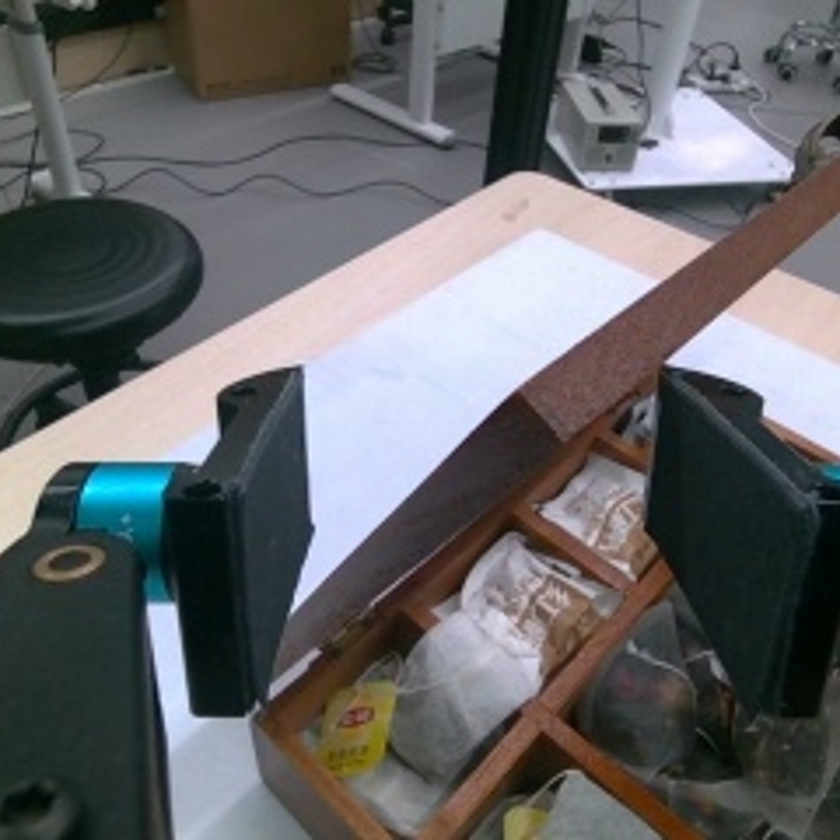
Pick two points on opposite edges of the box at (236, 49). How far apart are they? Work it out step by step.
Real span ≈ 54.4 cm
Edges: (173, 49), (348, 49)
Span in the image = 348 − 173 = 175 px
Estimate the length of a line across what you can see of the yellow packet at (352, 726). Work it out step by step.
Real span ≈ 2.3 cm
Edges: (322, 720), (388, 733)
Span in the image = √((388 − 322)² + (733 − 720)²) = 67 px
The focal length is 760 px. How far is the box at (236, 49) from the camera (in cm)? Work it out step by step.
Depth = focal length × real span ÷ span in the image = 760 × 54.4 ÷ 175 = 236.3 cm
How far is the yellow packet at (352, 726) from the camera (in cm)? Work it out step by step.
Depth = focal length × real span ÷ span in the image = 760 × 2.3 ÷ 67 = 26.1 cm
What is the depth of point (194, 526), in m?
0.079
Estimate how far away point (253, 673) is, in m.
0.084
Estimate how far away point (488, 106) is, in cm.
243.0
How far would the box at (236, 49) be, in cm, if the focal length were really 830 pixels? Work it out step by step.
Depth = focal length × real span ÷ span in the image = 830 × 54.4 ÷ 175 = 258.0 cm
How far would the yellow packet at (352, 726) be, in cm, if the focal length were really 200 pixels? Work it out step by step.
Depth = focal length × real span ÷ span in the image = 200 × 2.3 ÷ 67 = 6.9 cm
